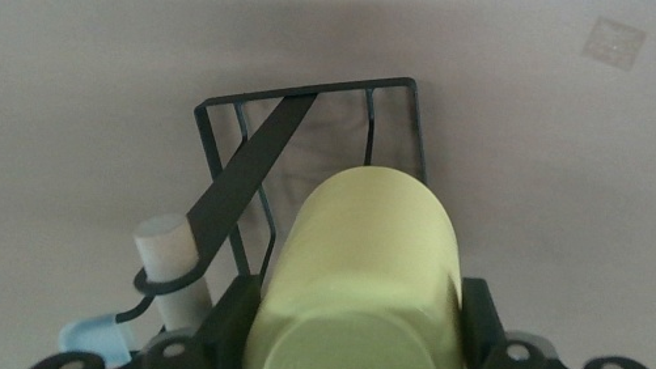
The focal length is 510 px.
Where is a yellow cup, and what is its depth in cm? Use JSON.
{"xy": [355, 343], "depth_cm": 12.3}
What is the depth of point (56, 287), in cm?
36.4
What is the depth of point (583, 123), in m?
0.30
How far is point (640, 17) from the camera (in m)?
0.28
